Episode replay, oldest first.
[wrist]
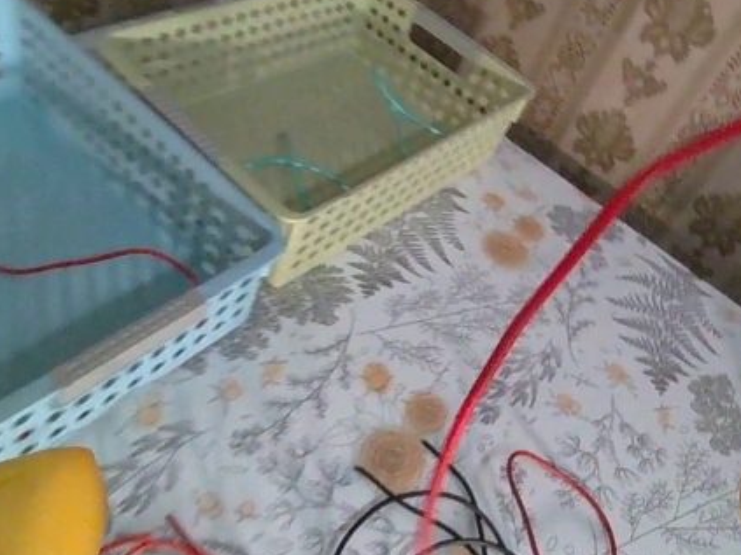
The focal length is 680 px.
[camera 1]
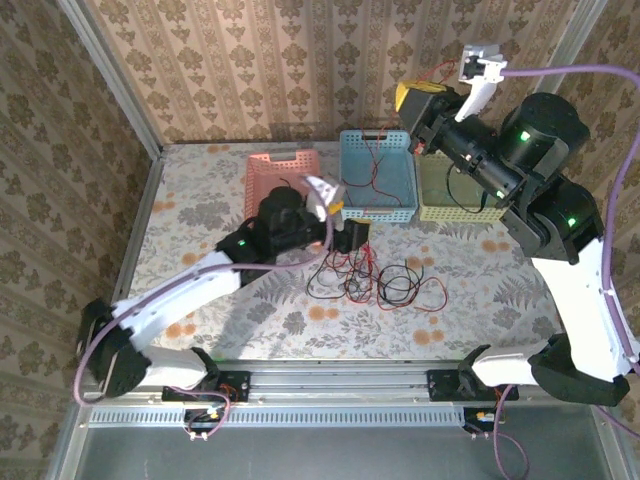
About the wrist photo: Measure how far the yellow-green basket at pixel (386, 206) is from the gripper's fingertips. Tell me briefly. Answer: About 41.6 cm straight-line.
